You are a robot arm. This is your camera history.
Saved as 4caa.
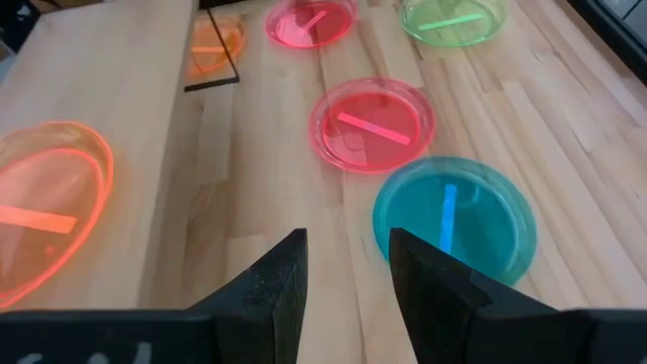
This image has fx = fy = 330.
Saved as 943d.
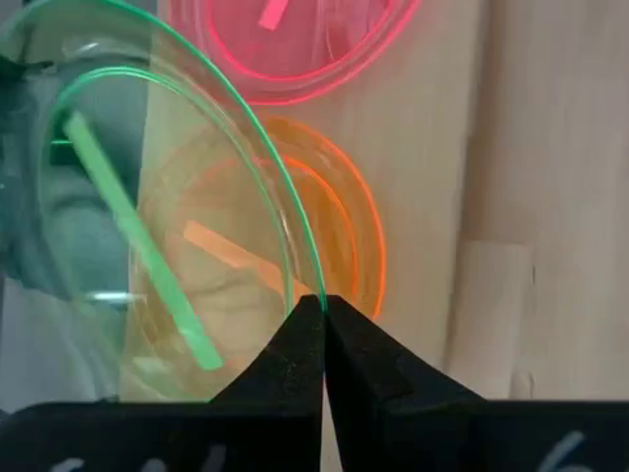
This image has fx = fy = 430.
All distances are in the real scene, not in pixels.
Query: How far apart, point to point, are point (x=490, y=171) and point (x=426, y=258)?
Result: Estimated: 160 millimetres.
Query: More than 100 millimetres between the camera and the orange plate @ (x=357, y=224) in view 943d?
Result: yep
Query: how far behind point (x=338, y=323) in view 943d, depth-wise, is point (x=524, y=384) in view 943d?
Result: Point (x=524, y=384) in view 943d is 223 millimetres farther back.
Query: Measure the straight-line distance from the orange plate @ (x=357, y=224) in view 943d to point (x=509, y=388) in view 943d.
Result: Somewhere around 201 millimetres.
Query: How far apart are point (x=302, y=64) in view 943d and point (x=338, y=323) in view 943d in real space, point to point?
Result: ~166 millimetres
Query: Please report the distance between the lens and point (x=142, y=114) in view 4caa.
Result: The depth is 281 millimetres.
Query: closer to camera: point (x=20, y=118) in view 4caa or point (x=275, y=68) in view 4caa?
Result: Point (x=20, y=118) in view 4caa.
